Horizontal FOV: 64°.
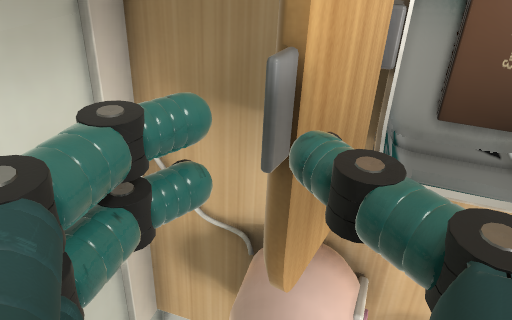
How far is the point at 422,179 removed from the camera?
0.306 metres

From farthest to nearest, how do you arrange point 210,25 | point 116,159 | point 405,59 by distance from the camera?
1. point 210,25
2. point 405,59
3. point 116,159

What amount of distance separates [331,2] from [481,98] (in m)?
0.194

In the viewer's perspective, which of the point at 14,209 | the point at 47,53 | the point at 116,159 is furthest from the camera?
the point at 47,53

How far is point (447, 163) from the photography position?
329 mm

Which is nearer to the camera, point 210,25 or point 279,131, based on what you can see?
point 279,131

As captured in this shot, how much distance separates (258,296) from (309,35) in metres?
0.294

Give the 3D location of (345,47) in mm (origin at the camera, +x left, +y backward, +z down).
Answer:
(-40, -182, -50)

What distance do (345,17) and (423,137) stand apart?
196 millimetres

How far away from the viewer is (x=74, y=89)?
370 millimetres

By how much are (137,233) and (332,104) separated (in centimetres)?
11.4

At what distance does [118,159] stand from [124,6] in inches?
13.67

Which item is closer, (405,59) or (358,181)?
(358,181)

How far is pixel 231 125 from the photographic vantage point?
41.7 centimetres

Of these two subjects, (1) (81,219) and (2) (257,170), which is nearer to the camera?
(1) (81,219)

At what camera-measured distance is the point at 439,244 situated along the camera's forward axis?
0.085 m

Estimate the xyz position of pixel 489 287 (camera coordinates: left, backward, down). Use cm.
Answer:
(-3.9, -6.9, 2.1)

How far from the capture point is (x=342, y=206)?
0.105m

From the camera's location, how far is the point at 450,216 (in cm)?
8.7

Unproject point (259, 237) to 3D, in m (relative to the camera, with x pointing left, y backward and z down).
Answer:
(-0.004, -0.474, 0.089)

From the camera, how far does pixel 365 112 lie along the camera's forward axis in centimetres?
25.9

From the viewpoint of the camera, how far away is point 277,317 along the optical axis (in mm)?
363

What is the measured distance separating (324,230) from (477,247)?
0.568 ft
